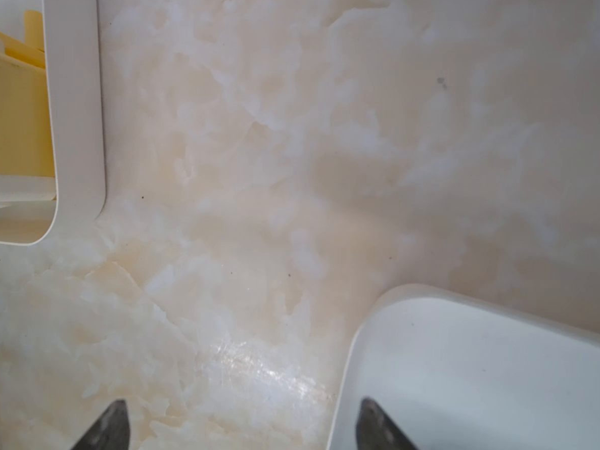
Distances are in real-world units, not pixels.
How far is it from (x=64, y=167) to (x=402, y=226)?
16.6cm

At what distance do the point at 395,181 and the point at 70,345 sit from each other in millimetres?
223

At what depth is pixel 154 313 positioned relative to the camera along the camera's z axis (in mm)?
192

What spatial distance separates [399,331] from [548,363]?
56 mm

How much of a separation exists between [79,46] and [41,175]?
70 millimetres

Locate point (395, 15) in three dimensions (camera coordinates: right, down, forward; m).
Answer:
(0.039, -0.084, 0.158)

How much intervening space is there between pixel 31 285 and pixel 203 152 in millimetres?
158

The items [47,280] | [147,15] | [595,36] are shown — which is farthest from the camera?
[47,280]

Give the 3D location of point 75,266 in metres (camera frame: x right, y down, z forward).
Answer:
(-0.148, 0.025, 0.201)

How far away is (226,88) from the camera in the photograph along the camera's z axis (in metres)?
0.174

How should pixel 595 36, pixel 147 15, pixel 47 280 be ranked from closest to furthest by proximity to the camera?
pixel 595 36, pixel 147 15, pixel 47 280

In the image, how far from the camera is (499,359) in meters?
0.159

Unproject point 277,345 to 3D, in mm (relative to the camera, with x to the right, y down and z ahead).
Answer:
(-13, 60, 179)

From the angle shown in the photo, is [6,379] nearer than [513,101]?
No

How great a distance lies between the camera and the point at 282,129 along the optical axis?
6.70 inches

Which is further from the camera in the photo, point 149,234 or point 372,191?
point 149,234

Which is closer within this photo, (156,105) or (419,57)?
(419,57)

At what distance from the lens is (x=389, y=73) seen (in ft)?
0.525

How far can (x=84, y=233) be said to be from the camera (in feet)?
0.648

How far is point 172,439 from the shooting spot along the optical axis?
0.646 ft

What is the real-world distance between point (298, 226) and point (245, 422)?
10.8cm

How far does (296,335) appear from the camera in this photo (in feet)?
0.582

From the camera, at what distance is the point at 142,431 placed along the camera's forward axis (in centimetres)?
20.1
